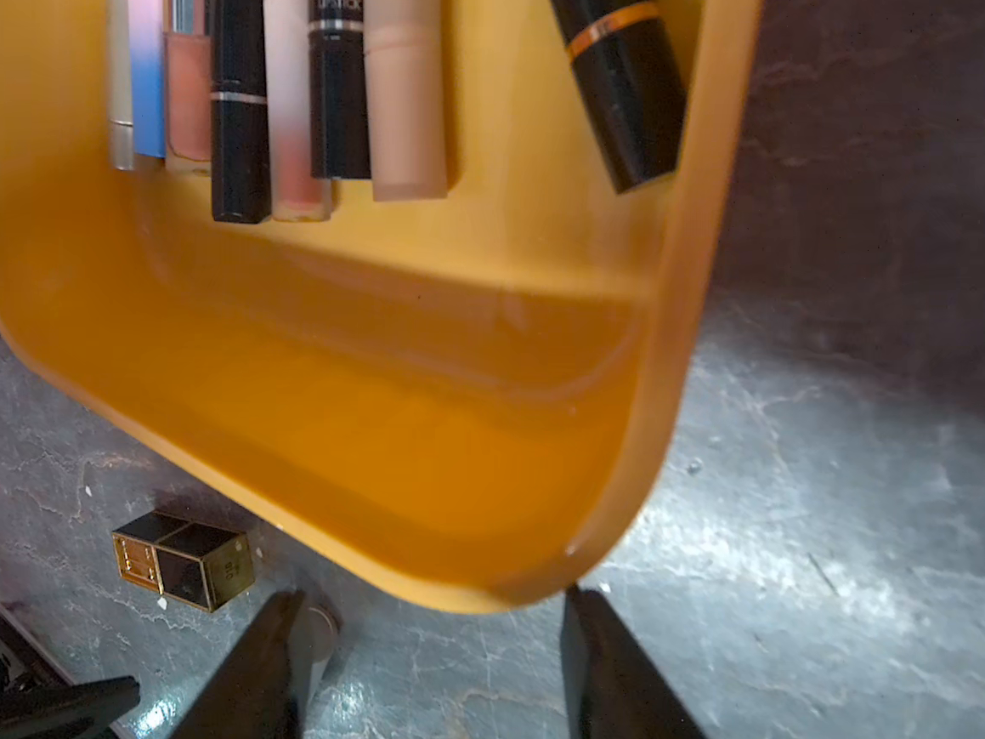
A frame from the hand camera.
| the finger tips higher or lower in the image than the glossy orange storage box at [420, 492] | lower |
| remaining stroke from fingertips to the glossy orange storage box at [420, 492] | 4.1 centimeters |
